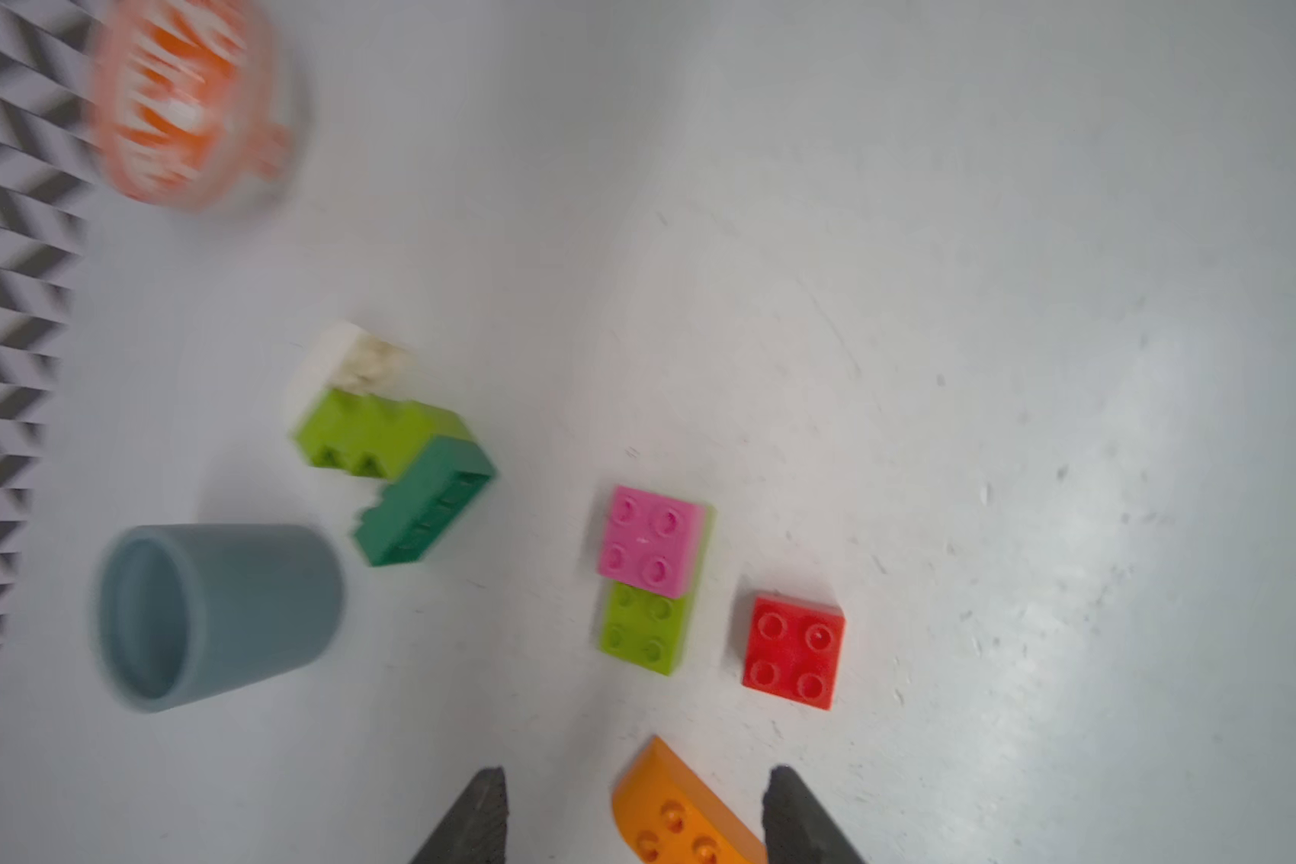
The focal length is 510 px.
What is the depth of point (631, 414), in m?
0.217
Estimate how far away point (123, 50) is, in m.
0.270
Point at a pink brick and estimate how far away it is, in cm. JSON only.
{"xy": [651, 539], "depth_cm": 18.5}
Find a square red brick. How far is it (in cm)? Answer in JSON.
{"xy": [792, 650], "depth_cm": 17.4}
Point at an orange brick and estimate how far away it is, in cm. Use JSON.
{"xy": [684, 841], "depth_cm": 18.3}
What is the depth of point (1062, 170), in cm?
16.6
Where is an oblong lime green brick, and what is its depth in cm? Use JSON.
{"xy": [644, 637], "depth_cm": 19.5}
